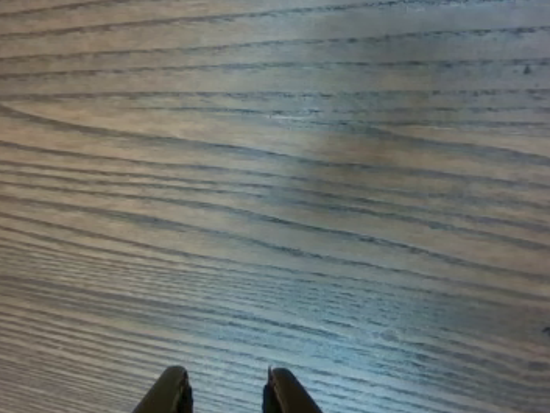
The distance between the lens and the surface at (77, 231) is 7.5in.
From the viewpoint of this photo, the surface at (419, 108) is 6.1in away.
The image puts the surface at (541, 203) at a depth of 6.2in.
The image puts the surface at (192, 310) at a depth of 7.5in.
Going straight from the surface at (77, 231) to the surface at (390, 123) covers 4.8in.
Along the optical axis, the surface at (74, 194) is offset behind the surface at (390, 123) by 1.1in.
